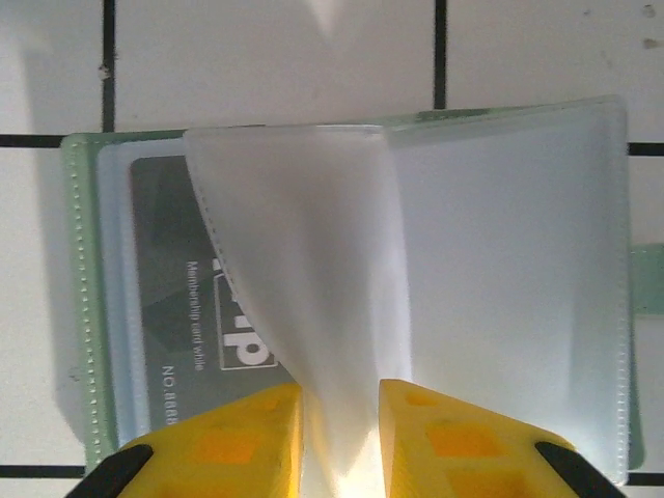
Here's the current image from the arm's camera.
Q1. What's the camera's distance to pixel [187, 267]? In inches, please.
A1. Pixel [187, 267] sits about 4.5 inches away.

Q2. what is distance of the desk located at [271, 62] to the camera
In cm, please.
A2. It's 12.2 centimeters away.

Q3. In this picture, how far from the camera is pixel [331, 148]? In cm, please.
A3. Roughly 11.6 centimeters.

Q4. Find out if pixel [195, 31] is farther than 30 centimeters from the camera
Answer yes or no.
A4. no

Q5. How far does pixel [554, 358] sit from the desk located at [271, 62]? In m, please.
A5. They're about 0.122 meters apart.

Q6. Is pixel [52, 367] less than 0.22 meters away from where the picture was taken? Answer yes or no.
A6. yes

